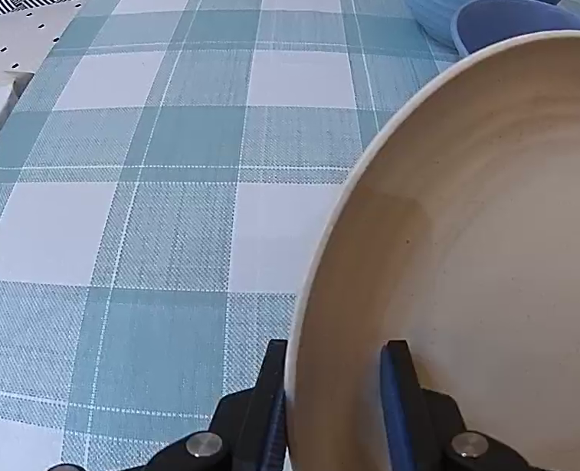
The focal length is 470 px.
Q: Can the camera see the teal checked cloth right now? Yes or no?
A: Yes.
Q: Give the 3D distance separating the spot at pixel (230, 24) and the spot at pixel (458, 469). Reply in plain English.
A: It comes to 57.1 centimeters.
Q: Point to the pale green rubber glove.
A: I can't tell, because I don't see any pale green rubber glove.
